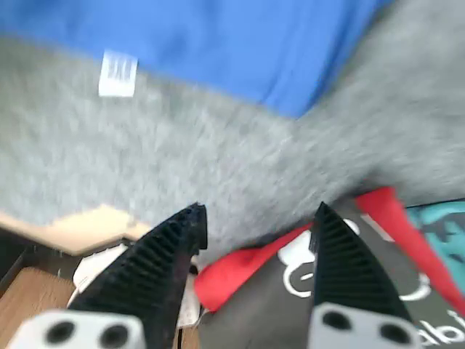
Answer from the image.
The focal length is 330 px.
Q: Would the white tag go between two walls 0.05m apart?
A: Yes.
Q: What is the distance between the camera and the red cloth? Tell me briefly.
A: Looks like 0.21m.
